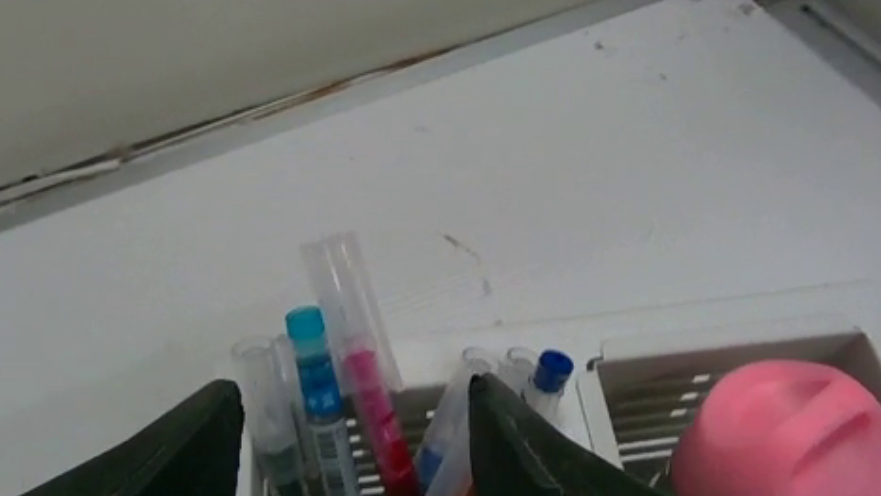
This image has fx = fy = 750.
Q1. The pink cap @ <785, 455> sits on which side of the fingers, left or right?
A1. Right.

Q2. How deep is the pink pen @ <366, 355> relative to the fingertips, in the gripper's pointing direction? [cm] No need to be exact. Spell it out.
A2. Three centimetres.

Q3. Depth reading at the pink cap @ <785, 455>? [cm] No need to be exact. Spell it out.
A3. Sixteen centimetres.

